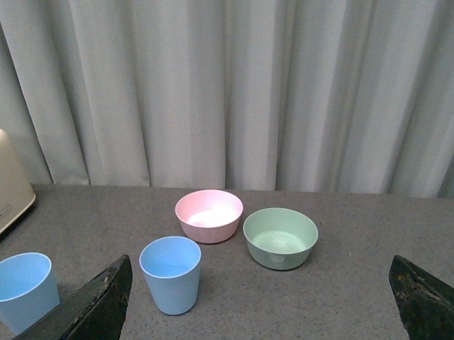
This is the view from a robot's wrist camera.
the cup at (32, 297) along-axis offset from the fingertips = 16.7 cm
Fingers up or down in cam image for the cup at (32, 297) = down
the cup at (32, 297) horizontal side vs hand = left
